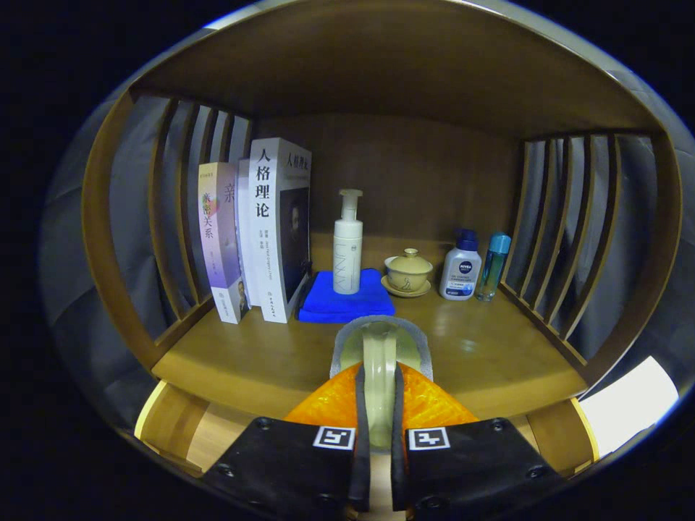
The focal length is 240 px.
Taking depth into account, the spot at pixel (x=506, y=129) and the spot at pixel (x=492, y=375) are 0.450m apart.
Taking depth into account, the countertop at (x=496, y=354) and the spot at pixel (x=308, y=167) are 0.428m apart.
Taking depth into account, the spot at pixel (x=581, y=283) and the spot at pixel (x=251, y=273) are 1.014m apart.
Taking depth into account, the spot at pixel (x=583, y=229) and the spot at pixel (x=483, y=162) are 0.246m apart.
